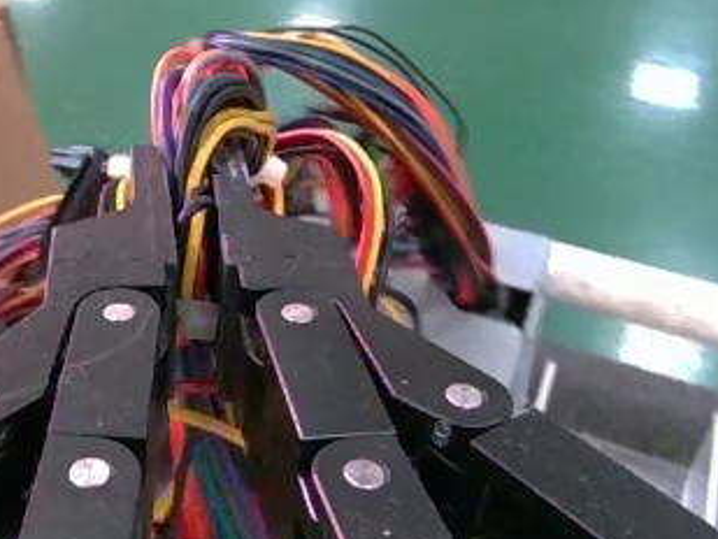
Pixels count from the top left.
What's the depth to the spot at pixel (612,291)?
approx. 50.4 centimeters
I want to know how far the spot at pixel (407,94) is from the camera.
approx. 34.5 centimeters
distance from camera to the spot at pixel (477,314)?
approx. 37.9 centimeters
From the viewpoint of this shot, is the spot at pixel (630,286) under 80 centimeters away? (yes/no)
yes
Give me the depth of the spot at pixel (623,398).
approx. 54.1 centimeters
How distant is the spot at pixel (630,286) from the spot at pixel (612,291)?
approx. 0.8 centimeters
